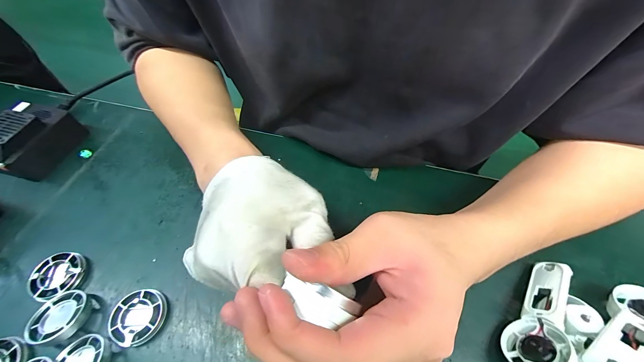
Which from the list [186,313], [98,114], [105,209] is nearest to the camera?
[186,313]

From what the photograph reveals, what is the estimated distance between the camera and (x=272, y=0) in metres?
0.19

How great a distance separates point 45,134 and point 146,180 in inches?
4.46

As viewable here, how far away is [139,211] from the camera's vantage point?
0.850ft

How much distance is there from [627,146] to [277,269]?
270 millimetres

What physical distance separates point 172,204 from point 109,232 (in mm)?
56

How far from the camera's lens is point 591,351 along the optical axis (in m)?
0.17

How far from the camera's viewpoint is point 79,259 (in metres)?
0.23

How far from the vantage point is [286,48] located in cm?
21.8

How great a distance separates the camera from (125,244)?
0.792 feet

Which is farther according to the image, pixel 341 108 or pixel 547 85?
pixel 341 108

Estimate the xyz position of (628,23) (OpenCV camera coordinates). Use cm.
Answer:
(17.0, -8.7, 15.1)

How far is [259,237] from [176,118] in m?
0.18

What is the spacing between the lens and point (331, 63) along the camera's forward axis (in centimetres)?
22.7

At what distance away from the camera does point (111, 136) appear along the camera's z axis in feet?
1.03

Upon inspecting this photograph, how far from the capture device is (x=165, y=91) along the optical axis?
0.27 metres

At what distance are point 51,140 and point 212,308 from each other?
254mm

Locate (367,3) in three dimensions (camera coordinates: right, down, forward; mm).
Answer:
(30, -117, 179)

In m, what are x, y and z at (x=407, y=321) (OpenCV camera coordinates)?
(0.034, 0.056, 0.108)

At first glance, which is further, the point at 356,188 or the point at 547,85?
the point at 356,188

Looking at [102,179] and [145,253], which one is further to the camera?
[102,179]

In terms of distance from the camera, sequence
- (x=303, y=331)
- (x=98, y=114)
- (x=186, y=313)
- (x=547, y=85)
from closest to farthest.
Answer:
(x=303, y=331) < (x=547, y=85) < (x=186, y=313) < (x=98, y=114)
